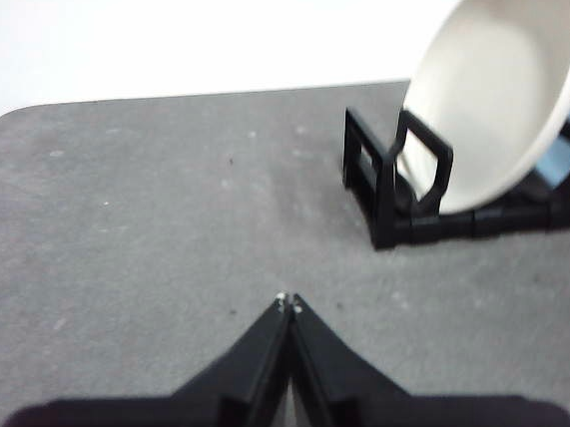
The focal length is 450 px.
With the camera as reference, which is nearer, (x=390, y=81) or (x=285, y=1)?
(x=285, y=1)

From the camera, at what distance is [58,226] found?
409mm

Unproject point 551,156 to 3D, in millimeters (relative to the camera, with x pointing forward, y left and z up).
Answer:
(432, -253, 55)

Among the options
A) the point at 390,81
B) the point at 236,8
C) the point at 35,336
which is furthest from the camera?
the point at 390,81

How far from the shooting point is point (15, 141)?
59.9cm

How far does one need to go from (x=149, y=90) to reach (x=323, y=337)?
2.371ft

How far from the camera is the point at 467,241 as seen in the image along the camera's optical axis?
37.0 centimetres

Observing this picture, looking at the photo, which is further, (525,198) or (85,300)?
(525,198)

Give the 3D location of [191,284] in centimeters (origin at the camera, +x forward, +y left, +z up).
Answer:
(33.4, 6.9, -5.3)

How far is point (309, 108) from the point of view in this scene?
67.3cm

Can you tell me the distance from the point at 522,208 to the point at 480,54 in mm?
141

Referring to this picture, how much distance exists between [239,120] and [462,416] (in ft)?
2.01

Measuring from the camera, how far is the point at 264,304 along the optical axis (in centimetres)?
31.3

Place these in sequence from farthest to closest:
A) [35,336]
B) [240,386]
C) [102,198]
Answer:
1. [102,198]
2. [35,336]
3. [240,386]

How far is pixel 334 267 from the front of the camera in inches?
13.65

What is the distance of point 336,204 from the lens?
16.98 inches

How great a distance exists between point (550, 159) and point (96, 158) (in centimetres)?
48.7

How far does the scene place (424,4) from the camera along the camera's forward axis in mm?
737

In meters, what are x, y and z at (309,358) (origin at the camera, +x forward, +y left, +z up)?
(0.092, -0.005, -0.029)

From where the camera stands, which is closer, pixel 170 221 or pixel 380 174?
pixel 380 174

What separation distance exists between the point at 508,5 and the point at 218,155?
0.33 m

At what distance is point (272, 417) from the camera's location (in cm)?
9.7
